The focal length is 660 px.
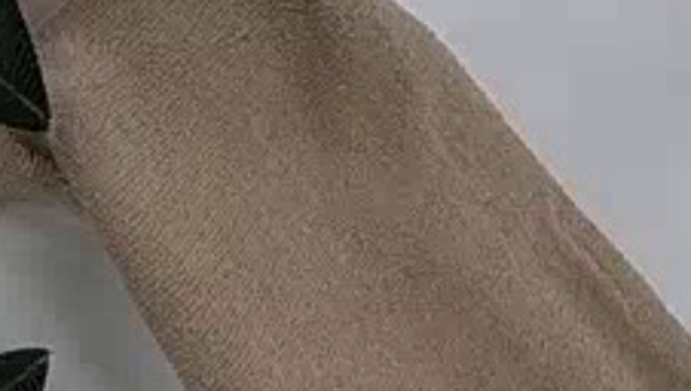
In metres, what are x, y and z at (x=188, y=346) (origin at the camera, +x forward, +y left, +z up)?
(0.211, 0.052, -0.050)

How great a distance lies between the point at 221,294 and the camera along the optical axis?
0.221 meters

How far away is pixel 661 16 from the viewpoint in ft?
1.455

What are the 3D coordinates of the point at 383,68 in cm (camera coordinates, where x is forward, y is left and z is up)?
(26.0, -1.4, 4.8)

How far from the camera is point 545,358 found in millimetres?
269

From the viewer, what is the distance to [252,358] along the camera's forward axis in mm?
218

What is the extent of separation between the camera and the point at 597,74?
15.16 inches

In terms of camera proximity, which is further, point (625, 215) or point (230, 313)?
point (625, 215)

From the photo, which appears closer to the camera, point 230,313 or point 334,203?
point 230,313

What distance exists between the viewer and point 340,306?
0.796 feet

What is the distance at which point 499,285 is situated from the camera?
0.270 meters

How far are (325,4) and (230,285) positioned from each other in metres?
0.110

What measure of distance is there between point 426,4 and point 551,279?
147 millimetres

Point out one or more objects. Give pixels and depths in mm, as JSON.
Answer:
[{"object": "towel", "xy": [313, 209], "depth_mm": 250}]

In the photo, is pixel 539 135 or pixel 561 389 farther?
pixel 539 135

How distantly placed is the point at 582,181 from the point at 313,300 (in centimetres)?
17.2

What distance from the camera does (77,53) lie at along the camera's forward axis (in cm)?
22.0

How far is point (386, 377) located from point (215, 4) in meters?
0.150
